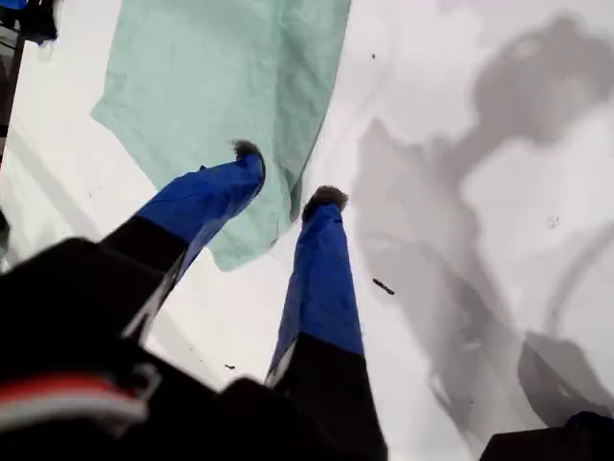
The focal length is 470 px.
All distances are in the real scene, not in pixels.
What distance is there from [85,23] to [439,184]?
398 mm

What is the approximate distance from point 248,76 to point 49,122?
0.31 meters

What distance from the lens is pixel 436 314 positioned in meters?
0.27

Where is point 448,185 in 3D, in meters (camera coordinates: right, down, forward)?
(0.081, -0.025, 0.264)

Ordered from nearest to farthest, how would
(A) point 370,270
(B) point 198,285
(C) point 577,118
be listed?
(C) point 577,118 → (A) point 370,270 → (B) point 198,285

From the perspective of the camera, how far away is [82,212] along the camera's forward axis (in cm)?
49.7

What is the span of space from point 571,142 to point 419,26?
104 millimetres

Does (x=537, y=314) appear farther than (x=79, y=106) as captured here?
No

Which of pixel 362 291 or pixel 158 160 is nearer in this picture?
pixel 362 291

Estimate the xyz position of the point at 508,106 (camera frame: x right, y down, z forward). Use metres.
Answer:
(0.105, -0.064, 0.243)

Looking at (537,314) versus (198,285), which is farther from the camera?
(198,285)

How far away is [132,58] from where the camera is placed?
428mm

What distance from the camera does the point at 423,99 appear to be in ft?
0.88

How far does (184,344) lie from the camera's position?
0.41 metres

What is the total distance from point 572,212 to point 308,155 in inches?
6.28

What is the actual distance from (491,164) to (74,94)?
429 millimetres

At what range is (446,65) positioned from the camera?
260 mm

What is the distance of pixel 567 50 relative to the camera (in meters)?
0.23

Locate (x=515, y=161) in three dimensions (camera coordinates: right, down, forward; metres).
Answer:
(0.108, -0.035, 0.243)

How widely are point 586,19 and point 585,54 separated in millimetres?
16

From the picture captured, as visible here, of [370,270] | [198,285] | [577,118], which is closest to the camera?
[577,118]

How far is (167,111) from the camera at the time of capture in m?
0.40

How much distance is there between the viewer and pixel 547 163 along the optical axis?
0.23 m
